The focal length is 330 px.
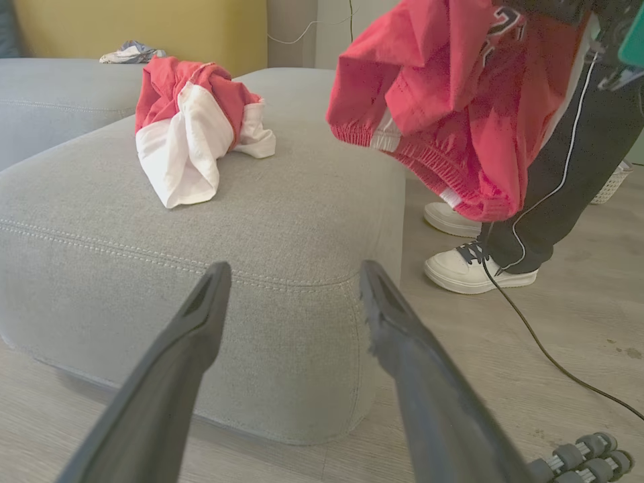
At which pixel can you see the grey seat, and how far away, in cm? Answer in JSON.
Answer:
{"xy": [280, 221], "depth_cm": 32.9}

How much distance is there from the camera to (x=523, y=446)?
20.51 inches

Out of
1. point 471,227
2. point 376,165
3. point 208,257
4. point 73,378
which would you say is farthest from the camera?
point 471,227

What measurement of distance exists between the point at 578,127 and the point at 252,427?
0.682 meters

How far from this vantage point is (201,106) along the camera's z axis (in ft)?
1.103

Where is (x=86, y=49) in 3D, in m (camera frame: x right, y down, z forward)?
(-0.924, -0.756, 1.191)

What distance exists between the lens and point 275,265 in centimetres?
29.9

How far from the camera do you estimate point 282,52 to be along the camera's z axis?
1327 mm

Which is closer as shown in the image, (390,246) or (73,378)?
(390,246)

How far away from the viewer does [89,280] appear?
315 millimetres

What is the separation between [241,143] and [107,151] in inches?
7.16

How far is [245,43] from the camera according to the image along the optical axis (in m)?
1.161

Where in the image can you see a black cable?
(582, 383)

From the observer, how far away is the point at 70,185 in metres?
0.356

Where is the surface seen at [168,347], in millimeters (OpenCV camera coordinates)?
(-35, 24, 73)

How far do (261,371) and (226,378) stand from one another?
45 mm

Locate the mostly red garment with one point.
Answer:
[447, 100]

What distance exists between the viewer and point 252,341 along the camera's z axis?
302mm

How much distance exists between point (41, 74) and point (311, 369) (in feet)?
3.774

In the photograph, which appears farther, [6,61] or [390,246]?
[6,61]
